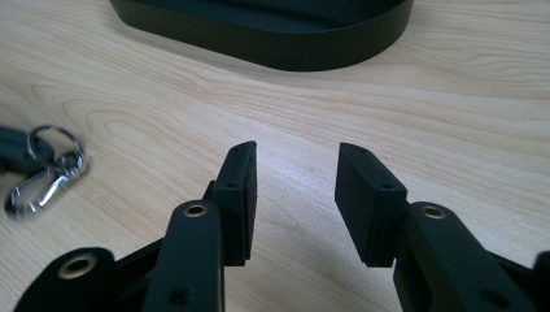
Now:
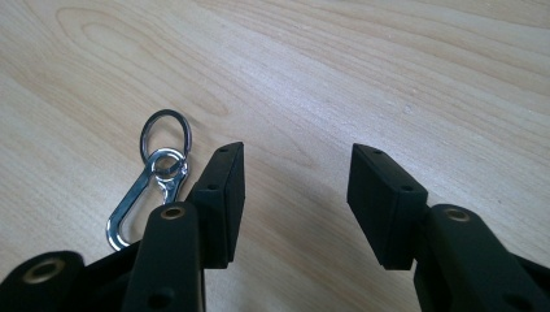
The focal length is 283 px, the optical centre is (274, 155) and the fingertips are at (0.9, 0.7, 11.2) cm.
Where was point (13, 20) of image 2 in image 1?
[52, 123]
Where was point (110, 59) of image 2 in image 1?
[124, 147]
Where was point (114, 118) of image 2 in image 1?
[121, 196]
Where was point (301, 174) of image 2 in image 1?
[289, 238]
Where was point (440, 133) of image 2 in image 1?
[418, 191]
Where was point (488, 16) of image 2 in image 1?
[443, 91]
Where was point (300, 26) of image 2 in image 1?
[284, 110]
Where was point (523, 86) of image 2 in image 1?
[486, 144]
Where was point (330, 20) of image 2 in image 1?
[309, 104]
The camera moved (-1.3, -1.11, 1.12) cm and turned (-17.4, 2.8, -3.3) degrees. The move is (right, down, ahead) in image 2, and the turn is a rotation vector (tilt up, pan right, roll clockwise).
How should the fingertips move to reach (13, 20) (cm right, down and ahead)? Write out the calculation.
Same point in image 1: (52, 123)
Lens distortion: small
With the camera's turn undone = (52, 123) rotated by (17.4, -2.8, 3.3) degrees = (11, 11)
Disparity in y = 11 - 20 = -9 px, too small to triangulate
Depth ≈ 16.5 cm
Right of the camera = (x - centre x) * depth / focal length = (13 - 274) * 16.5 / 283 = -15.2 cm
Down from the camera = (y - centre y) * depth / focal length = (20 - 155) * 16.5 / 283 = -7.9 cm
Offset = (right, down, depth) - fingertips = (-15.2, -7.9, 16.5) - (0.9, 0.7, 11.2) = (-16.1, -8.6, 5.3) cm
Between the fingers? no
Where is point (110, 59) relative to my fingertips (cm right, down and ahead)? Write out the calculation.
Same point in image 1: (124, 147)
Lens distortion: small
With the camera's turn undone = (124, 147) rotated by (17.4, -2.8, 3.3) degrees = (99, 46)
Disparity in y = 46 - 59 = -13 px
Pixels from centre = 46 - 155 = -109 px
Depth = (focal length * move down - pixels from centre * move ahead) / disparity = (283 * (-1.11) - (-109) * 1.12) / (-13) = (-314.13 - (-122.08)) / (-13) = -192.05 / (-13) = 14.8 cm
Right of the camera = (x - centre x) * depth / focal length = (110 - 274) * 14.8 / 283 = -8.6 cm
Down from the camera = (y - centre y) * depth / focal length = (59 - 155) * 14.8 / 283 = -5.0 cm
Offset = (right, down, depth) - fingertips = (-8.6, -5.0, 14.8) - (0.9, 0.7, 11.2) = (-9.5, -5.7, 3.6) cm
Between the fingers? no
